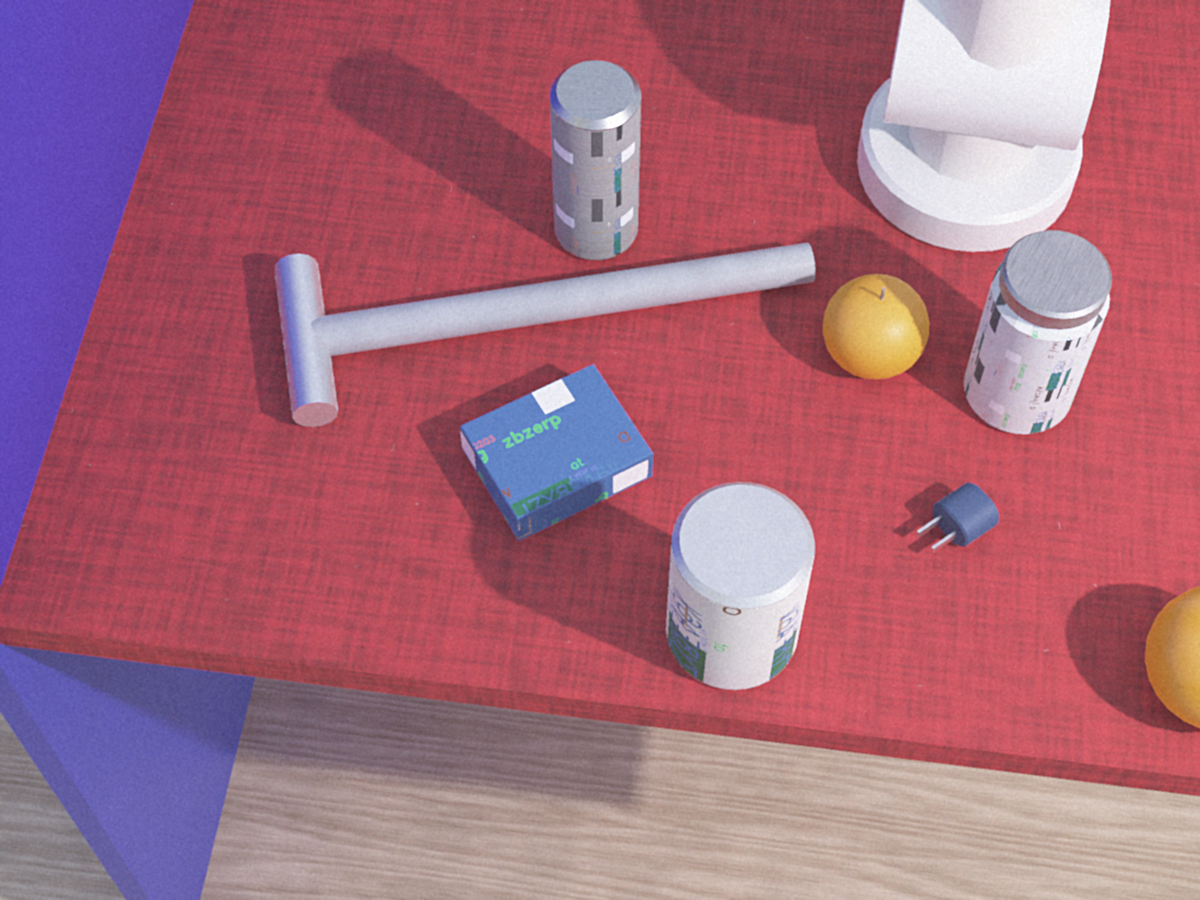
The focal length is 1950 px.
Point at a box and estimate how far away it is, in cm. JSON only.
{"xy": [556, 451], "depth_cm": 112.9}
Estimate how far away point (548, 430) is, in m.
1.137
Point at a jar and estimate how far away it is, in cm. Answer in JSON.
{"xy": [1037, 331], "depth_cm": 107.6}
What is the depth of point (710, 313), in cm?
121.3
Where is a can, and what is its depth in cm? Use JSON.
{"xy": [595, 158], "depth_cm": 114.2}
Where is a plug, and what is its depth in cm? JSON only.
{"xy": [963, 516], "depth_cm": 111.1}
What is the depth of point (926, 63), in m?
1.132
